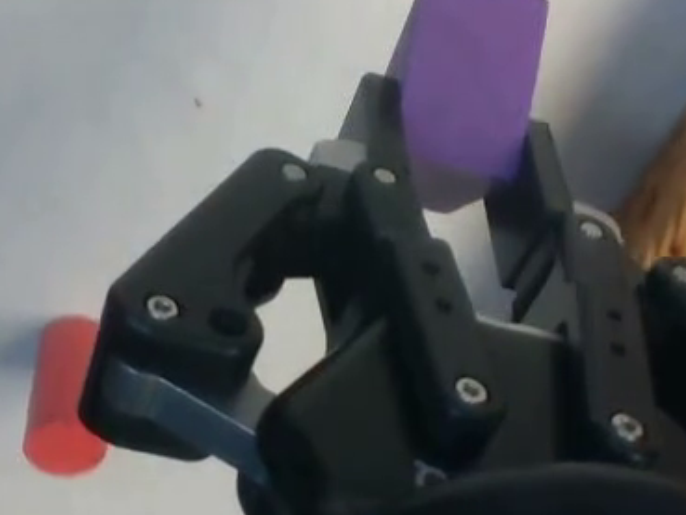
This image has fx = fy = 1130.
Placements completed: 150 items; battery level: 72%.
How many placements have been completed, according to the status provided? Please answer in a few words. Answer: 150 items.
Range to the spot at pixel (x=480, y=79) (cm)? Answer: around 24.1 cm
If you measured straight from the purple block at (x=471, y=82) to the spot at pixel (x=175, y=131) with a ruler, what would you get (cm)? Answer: around 17.4 cm
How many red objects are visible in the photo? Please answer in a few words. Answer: One red object.
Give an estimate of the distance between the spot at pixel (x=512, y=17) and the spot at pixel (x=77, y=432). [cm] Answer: around 22.4 cm
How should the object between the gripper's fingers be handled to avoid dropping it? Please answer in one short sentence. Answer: Keep a firm, steady grip on its opposite sides while moving it.
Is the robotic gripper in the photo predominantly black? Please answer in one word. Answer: Yes
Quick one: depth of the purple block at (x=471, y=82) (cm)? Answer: around 24.1 cm
